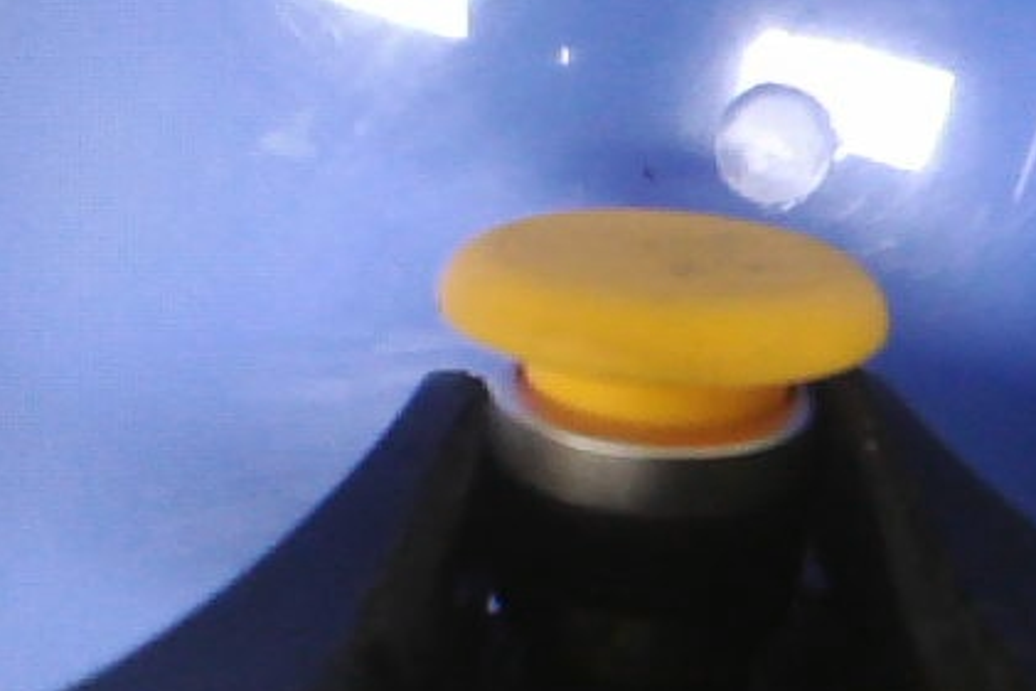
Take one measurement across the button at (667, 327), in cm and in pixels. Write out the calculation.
Actual size ≈ 3.9 cm
Edges: (447, 318), (885, 336)
Apparent size = sqrt((885 - 447)^2 + (336 - 318)^2) = 438 px
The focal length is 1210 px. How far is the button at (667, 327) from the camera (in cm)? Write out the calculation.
Distance from the camera = focal length * actual size / apparent size = 1210 * 3.9 / 438 = 10.8 cm
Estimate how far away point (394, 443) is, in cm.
10.5
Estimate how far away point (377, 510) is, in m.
0.090
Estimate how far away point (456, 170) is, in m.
0.153
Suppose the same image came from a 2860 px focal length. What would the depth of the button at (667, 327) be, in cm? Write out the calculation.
Distance from the camera = focal length * actual size / apparent size = 2860 * 3.9 / 438 = 25.5 cm
